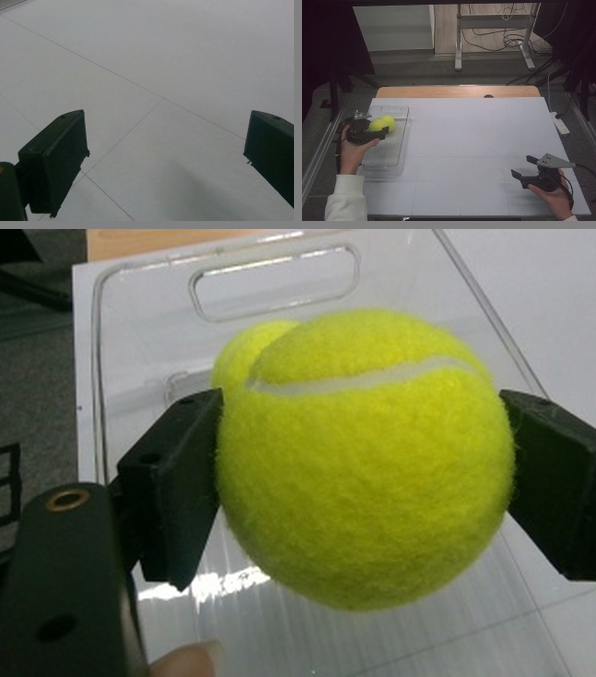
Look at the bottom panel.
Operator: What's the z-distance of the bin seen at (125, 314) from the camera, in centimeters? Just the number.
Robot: 20.8
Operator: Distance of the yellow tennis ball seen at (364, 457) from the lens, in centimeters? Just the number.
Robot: 7.4
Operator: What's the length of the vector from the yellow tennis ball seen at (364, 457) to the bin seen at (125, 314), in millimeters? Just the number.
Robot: 180
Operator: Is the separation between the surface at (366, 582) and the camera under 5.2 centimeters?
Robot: No.
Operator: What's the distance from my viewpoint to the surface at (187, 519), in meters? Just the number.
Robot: 0.085
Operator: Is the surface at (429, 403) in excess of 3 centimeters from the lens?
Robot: Yes.
